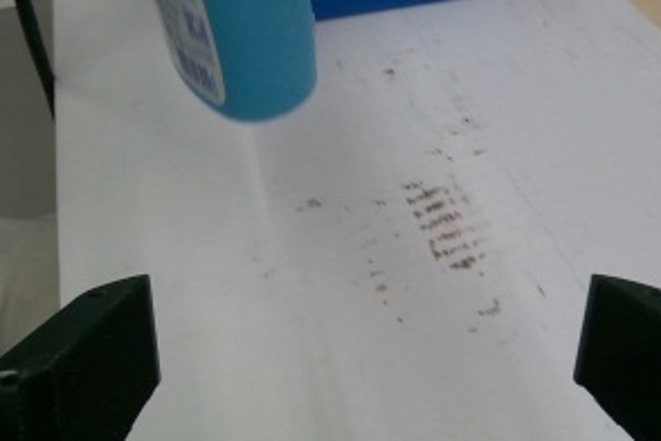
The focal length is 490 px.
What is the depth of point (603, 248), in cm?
30.4
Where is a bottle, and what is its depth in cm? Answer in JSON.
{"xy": [239, 39], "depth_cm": 13.6}
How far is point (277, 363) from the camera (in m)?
0.267
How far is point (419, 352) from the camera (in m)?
0.270
